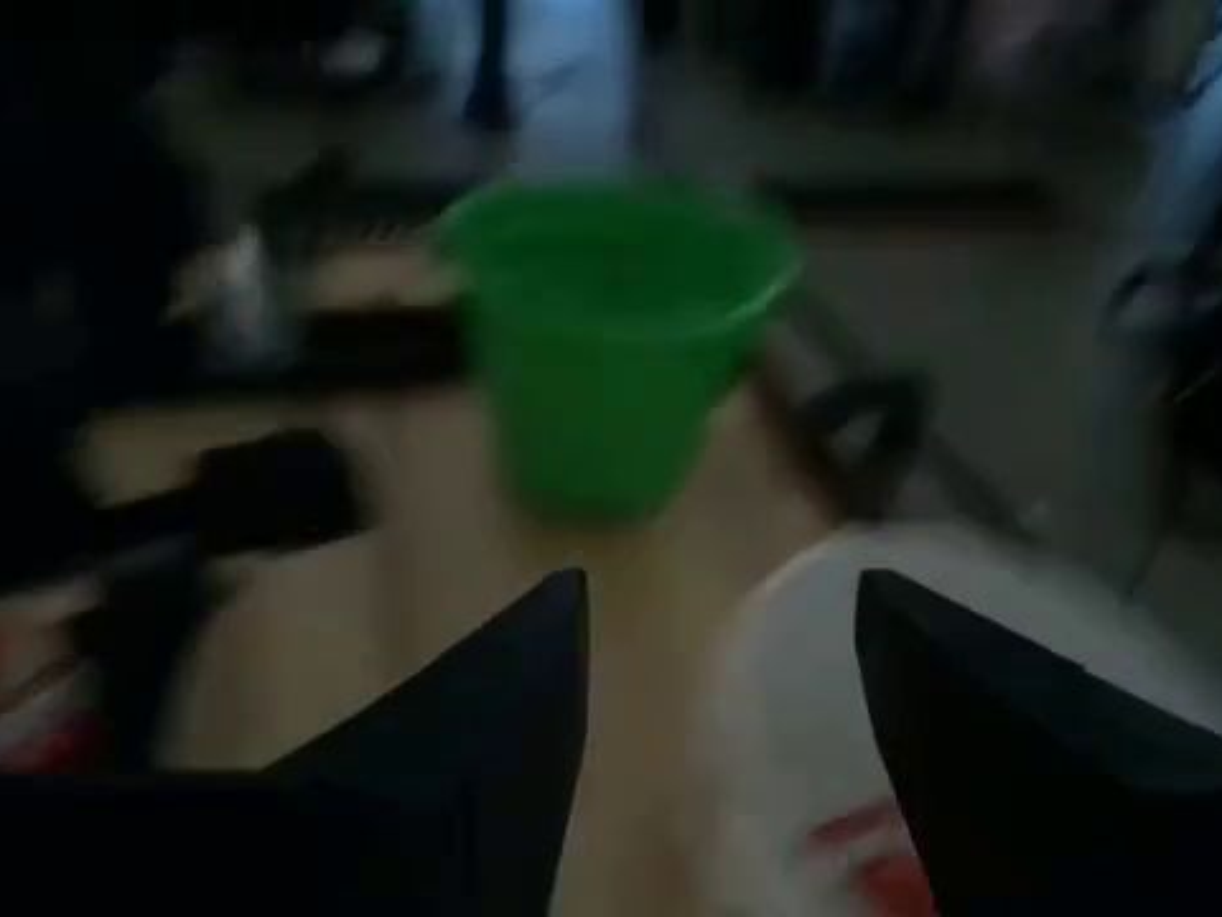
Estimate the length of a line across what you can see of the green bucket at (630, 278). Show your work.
Actual span ≈ 18.1 cm
Edges: (619, 187), (619, 518)
Span in pixels = 518 - 187 = 331 px
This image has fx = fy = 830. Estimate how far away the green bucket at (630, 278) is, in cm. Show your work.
Distance from the camera = focal length * actual span / span in pixels = 830 * 18.1 / 331 = 45.4 cm
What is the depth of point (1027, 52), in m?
4.092
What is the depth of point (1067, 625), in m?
0.267
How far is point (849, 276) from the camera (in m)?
2.688
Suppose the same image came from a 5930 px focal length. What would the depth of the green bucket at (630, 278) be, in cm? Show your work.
Distance from the camera = focal length * actual span / span in pixels = 5930 * 18.1 / 331 = 324.3 cm
